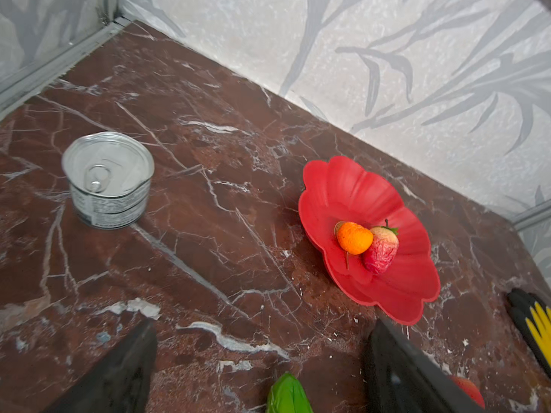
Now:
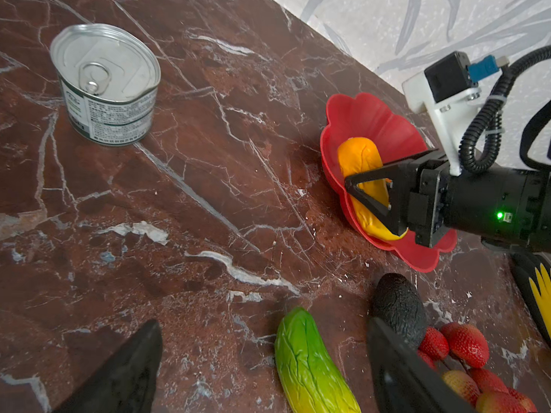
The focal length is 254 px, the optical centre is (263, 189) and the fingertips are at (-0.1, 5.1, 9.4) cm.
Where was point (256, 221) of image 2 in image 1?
[244, 287]
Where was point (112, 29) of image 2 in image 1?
[113, 134]
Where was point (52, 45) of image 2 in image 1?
[64, 154]
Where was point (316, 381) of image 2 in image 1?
out of view
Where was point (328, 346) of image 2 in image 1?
out of view
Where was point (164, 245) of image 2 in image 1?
[156, 320]
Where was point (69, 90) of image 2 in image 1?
[76, 190]
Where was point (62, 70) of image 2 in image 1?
[71, 175]
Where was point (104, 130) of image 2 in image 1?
[104, 218]
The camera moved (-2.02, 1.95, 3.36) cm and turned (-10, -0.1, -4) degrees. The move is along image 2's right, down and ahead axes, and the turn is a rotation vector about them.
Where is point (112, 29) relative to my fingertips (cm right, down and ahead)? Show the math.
In image 1: (113, 134)
Lens distortion: small, but non-square pixels can throw off triangulation
Estimated depth ~ 21.8 cm
Right of the camera ~ -13.0 cm
Down from the camera ~ -12.9 cm
From the fingertips = (right, down, depth) - fingertips = (-13.0, -12.9, 21.8) - (-0.1, 5.1, 9.4) = (-12.9, -18.0, 12.4) cm
Between the fingers? no
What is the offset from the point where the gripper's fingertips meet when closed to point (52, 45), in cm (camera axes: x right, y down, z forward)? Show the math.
In image 1: (64, 154)
Lens distortion: small, but non-square pixels can throw off triangulation
Estimated depth ~ 18.8 cm
Right of the camera ~ -15.6 cm
Down from the camera ~ -10.0 cm
From the fingertips = (right, down, depth) - fingertips = (-15.6, -10.0, 18.8) - (-0.1, 5.1, 9.4) = (-15.5, -15.1, 9.4) cm
Between the fingers? no
